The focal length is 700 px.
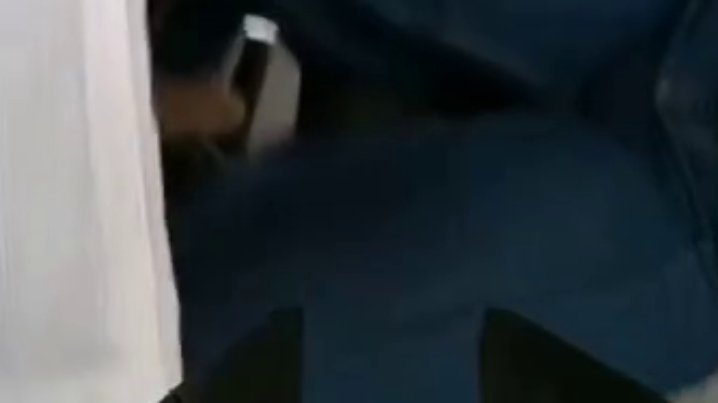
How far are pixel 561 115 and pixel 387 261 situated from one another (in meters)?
0.172

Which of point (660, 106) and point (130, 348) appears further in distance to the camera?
point (660, 106)

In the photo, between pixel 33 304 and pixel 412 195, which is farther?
pixel 412 195

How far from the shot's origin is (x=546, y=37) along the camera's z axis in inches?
15.79

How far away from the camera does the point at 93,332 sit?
14.0cm

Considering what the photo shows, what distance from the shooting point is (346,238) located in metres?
0.308

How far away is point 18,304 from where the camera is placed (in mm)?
130

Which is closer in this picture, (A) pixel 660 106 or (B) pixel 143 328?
(B) pixel 143 328

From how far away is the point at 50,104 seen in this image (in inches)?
5.39

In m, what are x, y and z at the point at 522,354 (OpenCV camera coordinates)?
(0.020, 0.019, 0.088)

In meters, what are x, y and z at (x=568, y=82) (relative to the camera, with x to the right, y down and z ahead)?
(0.122, -0.070, 0.422)

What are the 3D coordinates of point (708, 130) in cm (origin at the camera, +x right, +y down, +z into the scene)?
(19.9, -4.1, 41.5)

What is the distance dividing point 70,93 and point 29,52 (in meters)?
0.011

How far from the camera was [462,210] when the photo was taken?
0.348 metres

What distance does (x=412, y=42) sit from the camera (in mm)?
377

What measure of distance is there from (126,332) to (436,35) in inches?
10.92

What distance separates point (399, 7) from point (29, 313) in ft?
0.911

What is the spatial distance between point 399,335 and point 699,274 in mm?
211

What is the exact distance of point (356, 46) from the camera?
0.369 meters

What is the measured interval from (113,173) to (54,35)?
0.099 feet

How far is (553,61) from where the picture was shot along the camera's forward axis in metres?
0.411
